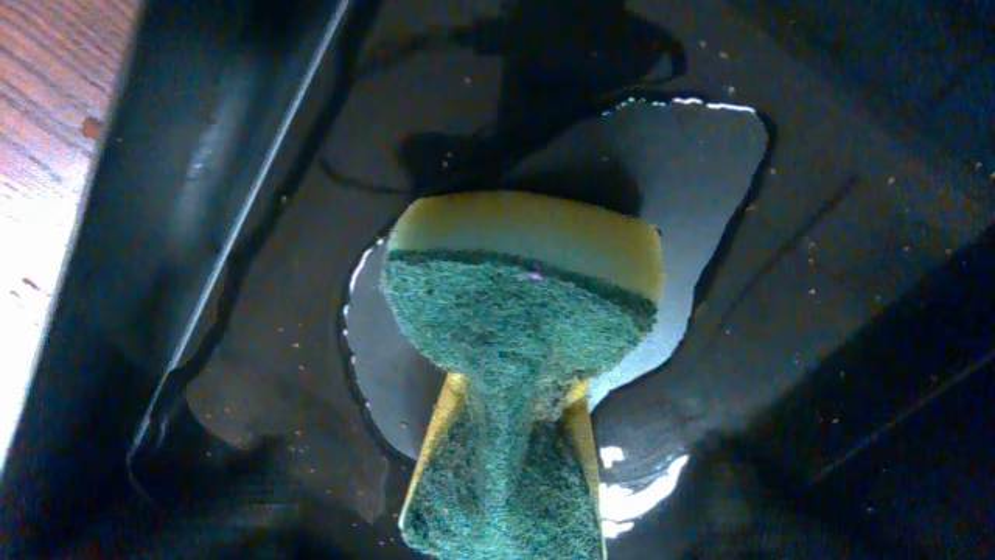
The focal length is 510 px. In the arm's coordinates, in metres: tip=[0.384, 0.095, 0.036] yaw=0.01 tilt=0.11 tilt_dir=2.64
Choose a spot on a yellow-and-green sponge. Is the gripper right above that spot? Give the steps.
Yellow-and-green sponge: pixel (521, 296)
Going straight down, the gripper lands at: (500, 416)
Error right in the picture ≈ 0.004 m
Error up in the picture ≈ 0.031 m
Picture right, in the arm's axes = (cos(yaw), sin(yaw)) = (cos(0.01), sin(0.01)) = (1.000, 0.010)
Picture up, in the arm's axes = (-sin(yaw), cos(yaw)) = (-0.010, 1.000)
Move = error right × picture right + error up × picture up = 0.004 × (1.000, 0.010) + 0.031 × (-0.010, 1.000) = (0.004, 0.031) m
New position = tip + move = (0.384, 0.095) + (0.004, 0.031) = (0.388, 0.126) m
Distance to move = √(0.004² + 0.031²) = 0.031 m
Lined up (within 0.02 m)? 0.031 ≥ 0.02, so no
